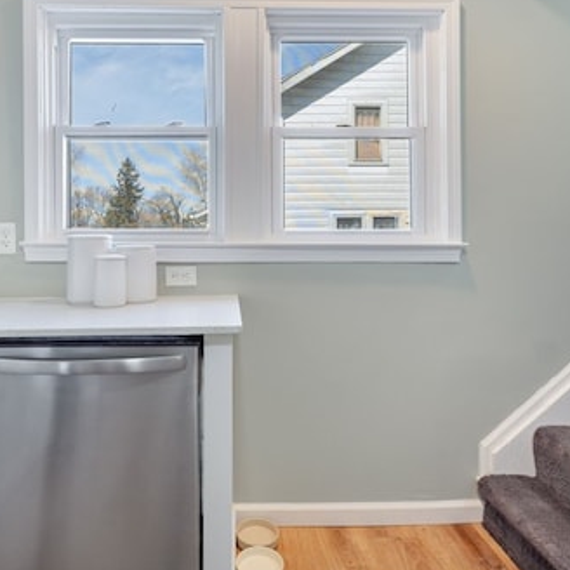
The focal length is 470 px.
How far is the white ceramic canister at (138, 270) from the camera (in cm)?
171.6
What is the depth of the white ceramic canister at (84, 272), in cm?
168.4
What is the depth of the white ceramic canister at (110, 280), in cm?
161.0
